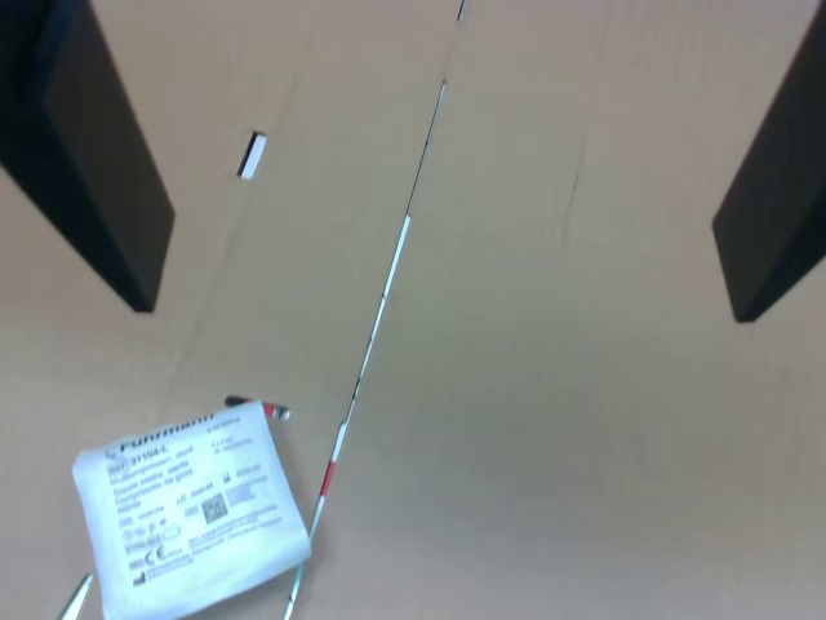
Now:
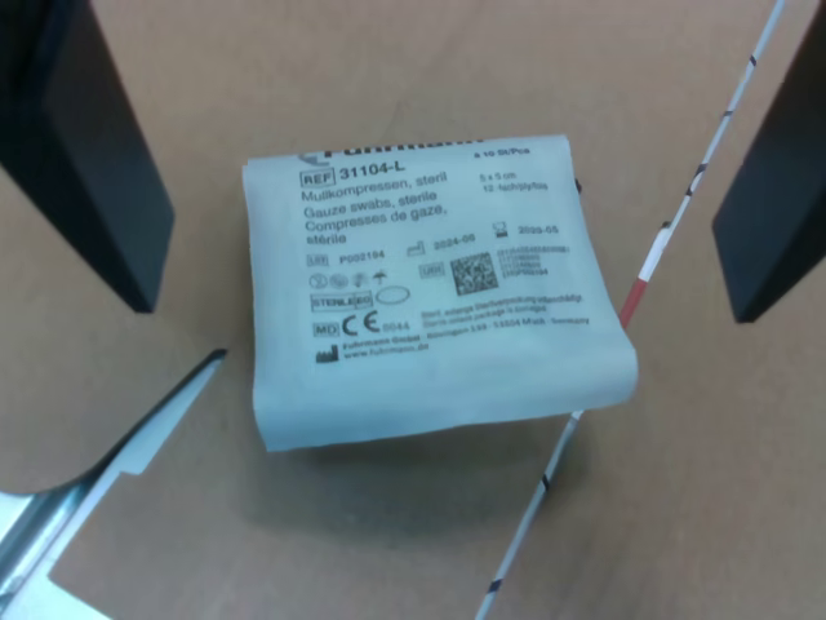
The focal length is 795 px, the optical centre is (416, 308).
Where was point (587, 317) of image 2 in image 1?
[281, 516]
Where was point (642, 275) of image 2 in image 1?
[333, 458]
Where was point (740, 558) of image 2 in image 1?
[398, 619]
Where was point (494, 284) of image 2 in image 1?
[226, 512]
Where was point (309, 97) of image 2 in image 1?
[112, 389]
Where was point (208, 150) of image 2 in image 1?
[55, 443]
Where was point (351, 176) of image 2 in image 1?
[137, 461]
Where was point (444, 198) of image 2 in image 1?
[193, 463]
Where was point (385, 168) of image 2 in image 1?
[156, 451]
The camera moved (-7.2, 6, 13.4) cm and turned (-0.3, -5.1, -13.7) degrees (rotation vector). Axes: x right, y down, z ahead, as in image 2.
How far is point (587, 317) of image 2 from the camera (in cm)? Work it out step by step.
Same point in image 1: (281, 516)
Lens distortion: small
With the camera's turn undone = (281, 516) rotated by (0.3, 5.1, 13.7) degrees = (308, 480)
Shift in x = 308 − 587 = -279 px
Pixels from centre = 308 − 416 = -108 px
Depth = (focal length × move right − pixels from centre × move ahead) / shift = (795 × (-7.2) − (-108) × 13.4) / (-279) = (-5724 − (-1447.2)) / (-279) = -4276.8 / (-279) = 15.3 cm
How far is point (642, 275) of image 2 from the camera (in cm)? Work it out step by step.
Same point in image 1: (333, 458)
Lens distortion: small
With the camera's turn undone = (333, 458) rotated by (0.3, 5.1, 13.7) degrees = (371, 437)
Shift in x = 371 − 642 = -271 px
Pixels from centre = 371 − 416 = -45 px
Depth = (focal length × move right − pixels from centre × move ahead) / shift = (795 × (-7.2) − (-45) × 13.4) / (-271) = (-5724 − (-603)) / (-271) = -5121 / (-271) = 18.9 cm
